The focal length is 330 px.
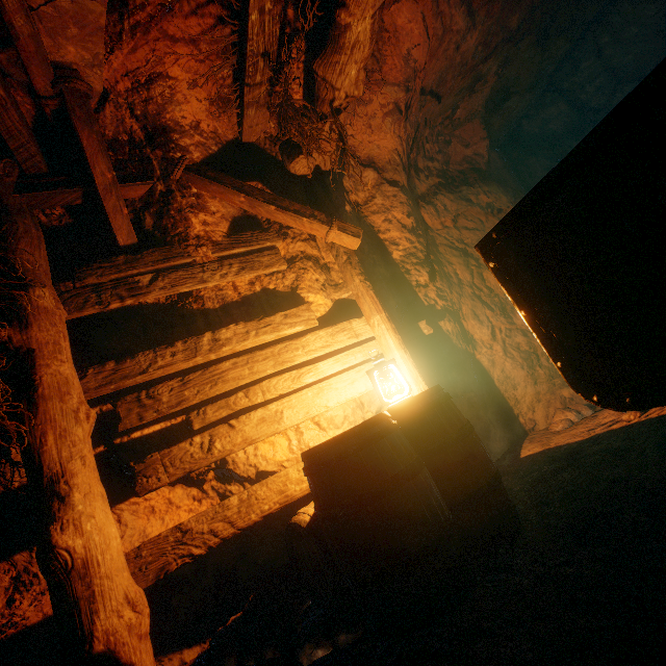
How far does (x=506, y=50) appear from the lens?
14.6 ft

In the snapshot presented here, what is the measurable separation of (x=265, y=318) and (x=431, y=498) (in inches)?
80.8

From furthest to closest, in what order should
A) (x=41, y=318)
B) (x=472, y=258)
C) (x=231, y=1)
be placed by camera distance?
1. (x=472, y=258)
2. (x=231, y=1)
3. (x=41, y=318)

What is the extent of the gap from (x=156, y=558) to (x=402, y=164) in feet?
15.6

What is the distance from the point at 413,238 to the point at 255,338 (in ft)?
8.27

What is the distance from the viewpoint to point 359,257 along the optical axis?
3789 mm

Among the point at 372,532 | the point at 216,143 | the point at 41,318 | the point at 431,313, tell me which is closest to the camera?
the point at 372,532

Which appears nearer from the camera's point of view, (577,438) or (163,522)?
(163,522)

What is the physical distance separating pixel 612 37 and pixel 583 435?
6.28 m

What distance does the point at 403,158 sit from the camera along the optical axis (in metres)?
4.39

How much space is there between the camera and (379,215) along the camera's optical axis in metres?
4.30

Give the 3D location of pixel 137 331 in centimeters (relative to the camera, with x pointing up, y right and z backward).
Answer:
(1, -180, -307)

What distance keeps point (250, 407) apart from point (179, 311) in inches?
44.4

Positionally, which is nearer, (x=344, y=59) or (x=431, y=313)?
(x=344, y=59)

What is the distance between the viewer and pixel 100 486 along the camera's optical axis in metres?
2.14

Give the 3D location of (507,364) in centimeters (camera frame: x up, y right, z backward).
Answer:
(-42, 233, -445)

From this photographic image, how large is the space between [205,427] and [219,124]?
290 centimetres

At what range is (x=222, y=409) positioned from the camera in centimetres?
271

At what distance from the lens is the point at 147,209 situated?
10.5 feet

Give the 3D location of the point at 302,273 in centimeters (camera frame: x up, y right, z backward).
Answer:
(63, -32, -351)

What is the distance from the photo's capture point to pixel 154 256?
10.1 ft

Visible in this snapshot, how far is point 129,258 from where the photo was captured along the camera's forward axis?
3.01 meters

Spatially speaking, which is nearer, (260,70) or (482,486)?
(482,486)
